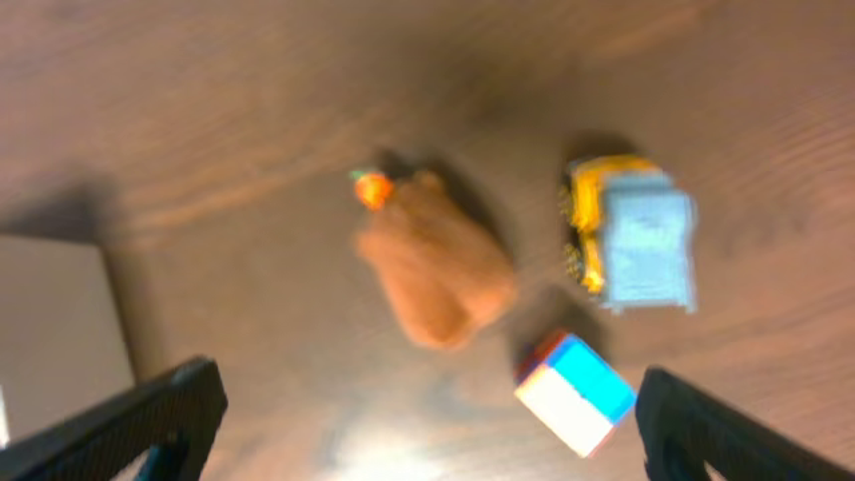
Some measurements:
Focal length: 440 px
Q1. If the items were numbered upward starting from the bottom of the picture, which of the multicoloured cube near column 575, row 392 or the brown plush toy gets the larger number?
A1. The brown plush toy

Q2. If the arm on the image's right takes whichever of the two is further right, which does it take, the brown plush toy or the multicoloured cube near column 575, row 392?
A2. The multicoloured cube

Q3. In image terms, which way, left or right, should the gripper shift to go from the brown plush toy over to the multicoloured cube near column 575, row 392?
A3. Right

